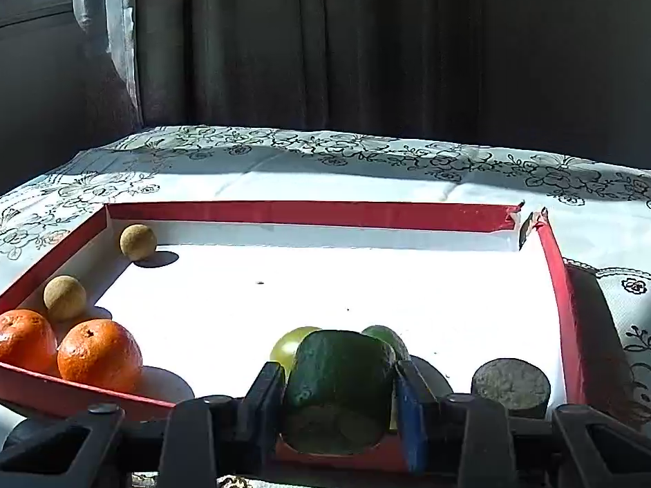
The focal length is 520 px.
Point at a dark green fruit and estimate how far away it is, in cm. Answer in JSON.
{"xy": [336, 410], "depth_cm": 11.3}
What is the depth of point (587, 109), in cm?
106.9
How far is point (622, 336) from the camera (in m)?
0.263
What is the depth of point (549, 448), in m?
0.079
